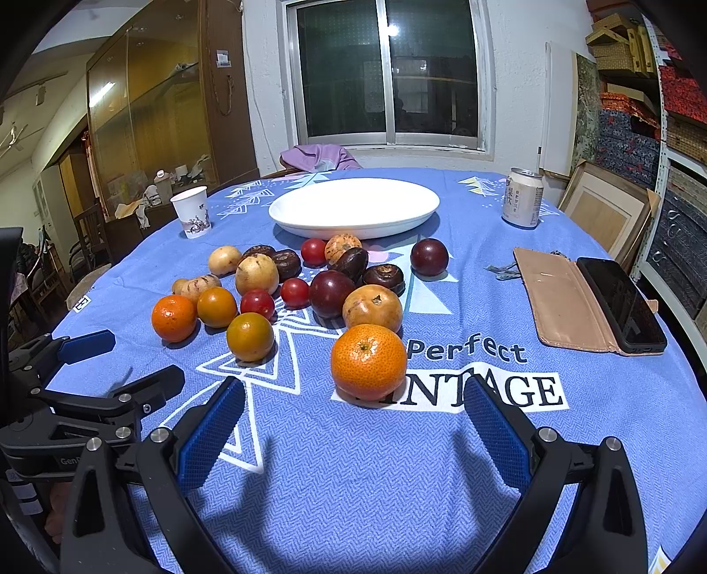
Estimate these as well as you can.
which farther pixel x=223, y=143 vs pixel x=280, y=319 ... pixel x=223, y=143
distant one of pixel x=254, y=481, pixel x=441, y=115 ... pixel x=441, y=115
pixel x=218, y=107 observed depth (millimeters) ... 968
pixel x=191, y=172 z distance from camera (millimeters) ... 1374
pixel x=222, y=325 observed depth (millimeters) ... 225
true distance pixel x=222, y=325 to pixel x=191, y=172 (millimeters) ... 1709
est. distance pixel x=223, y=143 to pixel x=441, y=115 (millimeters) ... 1201
